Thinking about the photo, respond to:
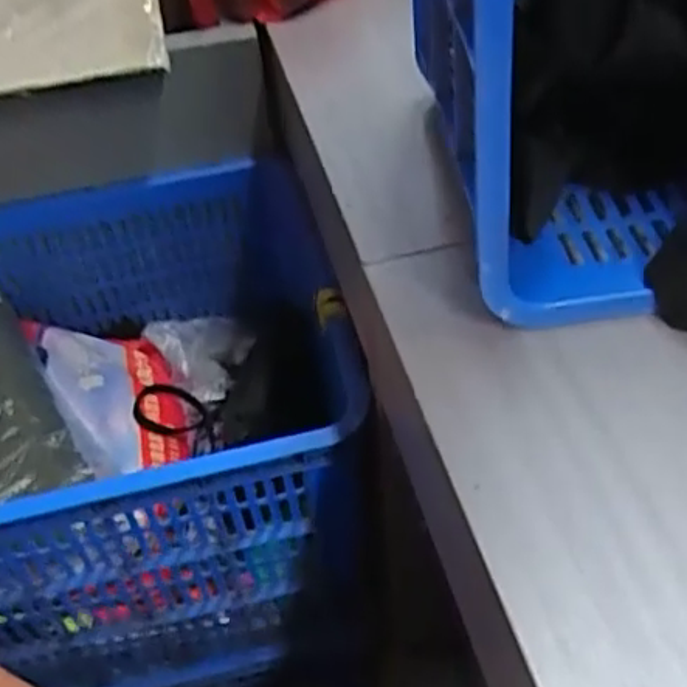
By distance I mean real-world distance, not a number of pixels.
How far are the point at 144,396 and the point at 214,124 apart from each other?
0.959 ft

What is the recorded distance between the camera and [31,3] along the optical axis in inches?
35.66

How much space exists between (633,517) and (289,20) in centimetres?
61.7

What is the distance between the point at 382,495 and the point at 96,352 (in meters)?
0.401

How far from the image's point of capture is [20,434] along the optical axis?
0.839 m

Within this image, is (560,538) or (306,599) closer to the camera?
(560,538)

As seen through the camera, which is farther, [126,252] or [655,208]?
[126,252]

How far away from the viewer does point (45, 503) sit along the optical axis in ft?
2.126

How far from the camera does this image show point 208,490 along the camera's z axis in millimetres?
691

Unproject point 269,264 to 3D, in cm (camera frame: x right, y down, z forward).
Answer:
(-8.1, -8.6, 96.7)

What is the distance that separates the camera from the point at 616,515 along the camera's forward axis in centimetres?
45.8

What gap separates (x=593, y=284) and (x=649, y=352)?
0.054m

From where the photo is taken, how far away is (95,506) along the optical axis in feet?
2.216

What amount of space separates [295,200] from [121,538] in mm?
378

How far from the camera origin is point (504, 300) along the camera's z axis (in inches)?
20.85

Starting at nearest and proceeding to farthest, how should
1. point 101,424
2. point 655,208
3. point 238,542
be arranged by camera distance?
1. point 655,208
2. point 238,542
3. point 101,424

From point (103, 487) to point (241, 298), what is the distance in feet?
1.394

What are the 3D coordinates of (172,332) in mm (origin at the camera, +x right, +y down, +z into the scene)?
(-197, -13, 1035)

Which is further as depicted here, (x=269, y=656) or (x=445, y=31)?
(x=269, y=656)

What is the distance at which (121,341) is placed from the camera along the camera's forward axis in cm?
99.9

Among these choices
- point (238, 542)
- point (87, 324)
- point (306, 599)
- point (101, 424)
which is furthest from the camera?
point (87, 324)

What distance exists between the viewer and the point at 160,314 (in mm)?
1030

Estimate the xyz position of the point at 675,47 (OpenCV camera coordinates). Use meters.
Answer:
(0.203, -0.181, 0.531)
